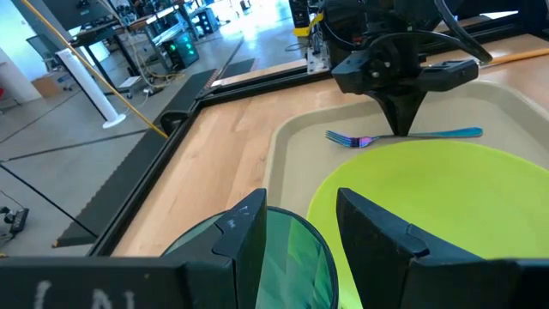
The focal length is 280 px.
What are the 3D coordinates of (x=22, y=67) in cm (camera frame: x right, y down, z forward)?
(-432.2, -153.0, 468.0)

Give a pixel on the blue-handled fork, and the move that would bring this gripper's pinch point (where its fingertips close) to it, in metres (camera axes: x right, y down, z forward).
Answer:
(455, 133), offset (0.229, -0.051, 0.260)

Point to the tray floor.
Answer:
[448, 117]

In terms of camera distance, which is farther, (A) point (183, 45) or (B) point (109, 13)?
(A) point (183, 45)

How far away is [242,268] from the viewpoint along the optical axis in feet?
0.22

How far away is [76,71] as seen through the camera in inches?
125.21

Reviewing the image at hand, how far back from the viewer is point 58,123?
404.3 cm

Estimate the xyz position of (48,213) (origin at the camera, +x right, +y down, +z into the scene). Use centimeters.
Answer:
(-182.5, 44.7, 219.6)

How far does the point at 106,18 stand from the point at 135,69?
79.2cm

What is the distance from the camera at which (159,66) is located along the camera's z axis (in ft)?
14.81

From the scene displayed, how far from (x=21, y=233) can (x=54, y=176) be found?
29.20 inches

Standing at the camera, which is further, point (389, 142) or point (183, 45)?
point (183, 45)

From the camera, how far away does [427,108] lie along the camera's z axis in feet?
1.43

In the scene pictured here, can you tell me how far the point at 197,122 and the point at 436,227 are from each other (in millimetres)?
536

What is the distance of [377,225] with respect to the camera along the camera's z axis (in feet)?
0.24

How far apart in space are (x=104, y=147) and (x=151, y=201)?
2.94 m

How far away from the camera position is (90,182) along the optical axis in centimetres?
237.8

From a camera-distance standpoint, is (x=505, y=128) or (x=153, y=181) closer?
(x=505, y=128)

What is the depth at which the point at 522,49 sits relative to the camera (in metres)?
0.50
